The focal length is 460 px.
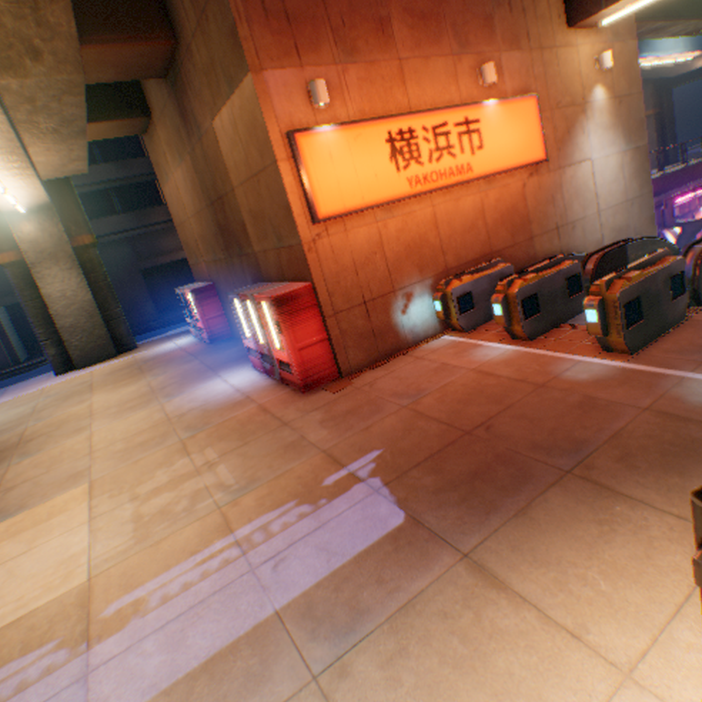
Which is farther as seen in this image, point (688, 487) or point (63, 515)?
point (63, 515)

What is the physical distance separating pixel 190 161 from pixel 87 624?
465 inches

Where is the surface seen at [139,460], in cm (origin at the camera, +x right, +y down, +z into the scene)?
(-366, 187, 844)

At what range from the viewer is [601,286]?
6473 mm

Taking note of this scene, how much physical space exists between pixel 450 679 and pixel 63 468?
333 inches

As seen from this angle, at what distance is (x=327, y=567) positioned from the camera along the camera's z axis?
14.8 ft

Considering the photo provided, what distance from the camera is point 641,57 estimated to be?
26.7 metres

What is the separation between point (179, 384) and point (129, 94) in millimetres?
9560

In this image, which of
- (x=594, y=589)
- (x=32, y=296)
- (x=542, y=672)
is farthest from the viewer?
(x=32, y=296)

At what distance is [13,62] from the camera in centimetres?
796

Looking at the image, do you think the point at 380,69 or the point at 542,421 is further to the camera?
the point at 380,69

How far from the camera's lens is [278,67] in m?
7.95

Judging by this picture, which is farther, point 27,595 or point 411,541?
point 27,595

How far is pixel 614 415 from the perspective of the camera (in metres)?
5.35

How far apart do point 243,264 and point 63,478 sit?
20.9ft

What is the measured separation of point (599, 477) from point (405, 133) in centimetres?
750

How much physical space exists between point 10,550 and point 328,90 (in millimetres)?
8822

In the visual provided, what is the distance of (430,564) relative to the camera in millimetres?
4142

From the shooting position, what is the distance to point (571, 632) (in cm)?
317

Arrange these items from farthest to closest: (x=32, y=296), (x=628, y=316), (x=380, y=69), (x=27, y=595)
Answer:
1. (x=32, y=296)
2. (x=380, y=69)
3. (x=628, y=316)
4. (x=27, y=595)

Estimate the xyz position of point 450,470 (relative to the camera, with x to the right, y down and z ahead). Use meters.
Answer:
(1.18, 1.38, 5.35)

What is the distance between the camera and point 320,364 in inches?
365

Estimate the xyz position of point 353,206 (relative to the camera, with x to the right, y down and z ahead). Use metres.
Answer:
(0.07, -2.83, 8.75)
